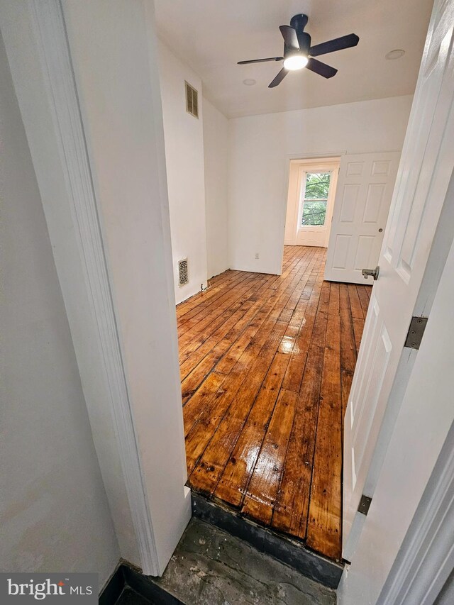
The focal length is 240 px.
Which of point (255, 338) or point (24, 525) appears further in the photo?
point (255, 338)

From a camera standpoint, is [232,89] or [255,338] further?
[232,89]

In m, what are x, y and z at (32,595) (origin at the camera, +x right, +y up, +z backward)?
(-0.49, -0.75, -0.61)

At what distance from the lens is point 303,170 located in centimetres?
711

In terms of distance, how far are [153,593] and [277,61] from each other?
400cm

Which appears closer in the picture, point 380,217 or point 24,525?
point 24,525

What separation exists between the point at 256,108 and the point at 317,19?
70.3 inches

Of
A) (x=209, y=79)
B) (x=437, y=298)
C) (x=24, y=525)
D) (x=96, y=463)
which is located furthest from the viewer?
(x=209, y=79)

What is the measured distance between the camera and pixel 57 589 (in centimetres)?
66

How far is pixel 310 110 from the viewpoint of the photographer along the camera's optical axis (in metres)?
3.65

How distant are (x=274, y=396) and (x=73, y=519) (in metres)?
1.18

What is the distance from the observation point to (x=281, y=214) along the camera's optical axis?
423 cm

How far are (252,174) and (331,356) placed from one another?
3.55 meters

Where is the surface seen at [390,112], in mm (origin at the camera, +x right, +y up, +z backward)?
(2292, 2665, -3326)

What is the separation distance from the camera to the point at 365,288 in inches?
152

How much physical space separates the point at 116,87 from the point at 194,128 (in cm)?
304

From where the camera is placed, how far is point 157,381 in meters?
0.74

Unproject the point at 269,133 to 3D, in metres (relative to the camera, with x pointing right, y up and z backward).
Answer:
(0.71, 2.81, -3.95)

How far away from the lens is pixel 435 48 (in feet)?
2.33

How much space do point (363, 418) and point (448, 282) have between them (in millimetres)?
739

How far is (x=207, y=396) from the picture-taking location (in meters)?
1.59

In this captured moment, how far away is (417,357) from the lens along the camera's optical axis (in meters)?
0.51

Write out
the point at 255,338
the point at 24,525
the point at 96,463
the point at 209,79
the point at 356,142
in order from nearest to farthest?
the point at 24,525 → the point at 96,463 → the point at 255,338 → the point at 209,79 → the point at 356,142
